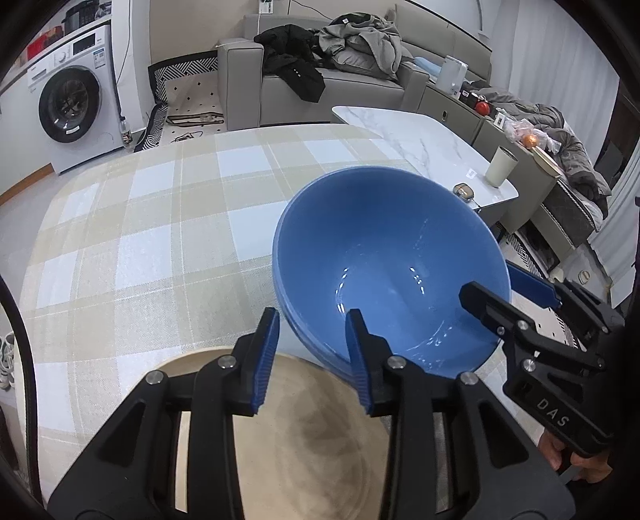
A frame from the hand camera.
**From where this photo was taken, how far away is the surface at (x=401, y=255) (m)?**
It's about 0.246 meters away.

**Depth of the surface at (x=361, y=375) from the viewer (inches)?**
Around 3.2 inches.

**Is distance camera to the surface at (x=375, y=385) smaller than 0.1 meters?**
Yep

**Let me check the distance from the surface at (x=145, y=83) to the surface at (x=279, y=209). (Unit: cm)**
The distance is about 227.5 centimeters.

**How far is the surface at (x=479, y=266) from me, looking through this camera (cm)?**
Approximately 19.8 centimeters.

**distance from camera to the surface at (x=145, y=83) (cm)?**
Somewhere near 139.7 centimeters.

